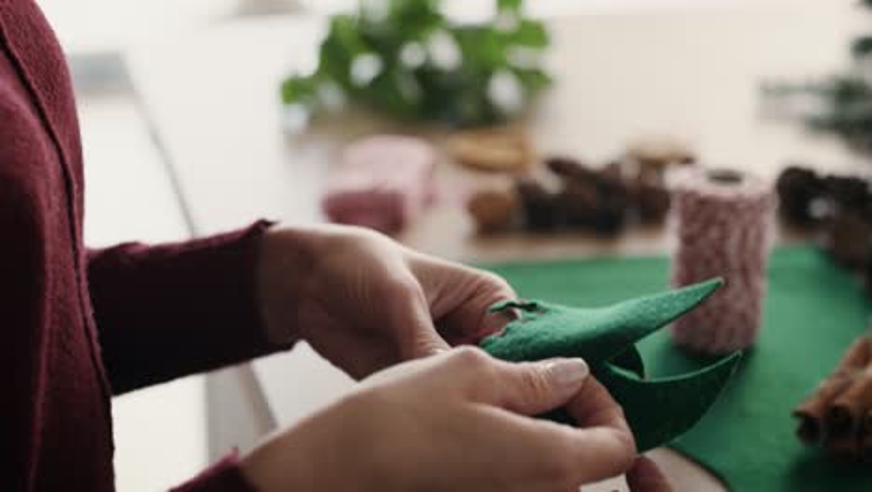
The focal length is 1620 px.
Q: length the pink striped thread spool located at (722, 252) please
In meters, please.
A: Approx. 0.103 m.
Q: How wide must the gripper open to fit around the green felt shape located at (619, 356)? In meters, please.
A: Approx. 0.062 m.
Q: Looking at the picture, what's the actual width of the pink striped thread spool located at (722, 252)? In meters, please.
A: Approx. 0.053 m.
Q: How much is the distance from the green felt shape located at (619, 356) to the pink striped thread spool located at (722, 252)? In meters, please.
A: Approx. 0.214 m.
